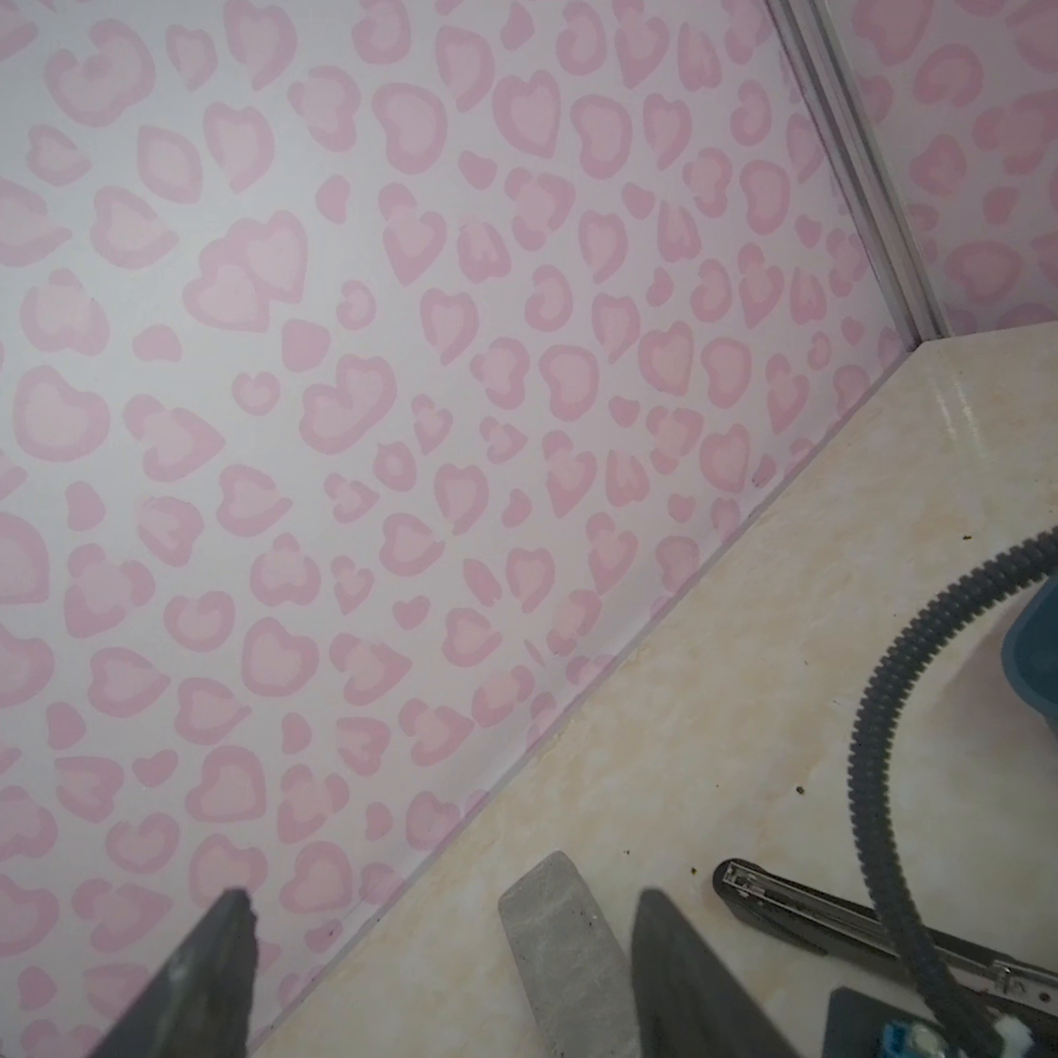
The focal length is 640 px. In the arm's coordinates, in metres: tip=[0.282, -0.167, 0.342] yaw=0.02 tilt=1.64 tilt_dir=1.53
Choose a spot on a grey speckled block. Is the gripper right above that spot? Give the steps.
Grey speckled block: at (564, 945)
Spot straight below the gripper: below the image
Error right in the image ≈ -0.103 m
Error up in the image ≈ 0.241 m
Image right, in the arm's axes = (cos(yaw), sin(yaw)) = (cos(0.02), sin(0.02)) = (1.000, 0.020)
Image up, in the arm's axes = (-sin(yaw), cos(yaw)) = (-0.020, 1.000)
Move = error right × image right + error up × image up = -0.103 × (1.000, 0.020) + 0.241 × (-0.020, 1.000) = (-0.108, 0.239) m
New position = tip + move = (0.282, -0.167) + (-0.108, 0.239) = (0.174, 0.072) m
Distance to move = √((-0.108)² + 0.239²) = 0.262 m
Lined up (within 0.02 m)? 0.262 ≥ 0.02, so no
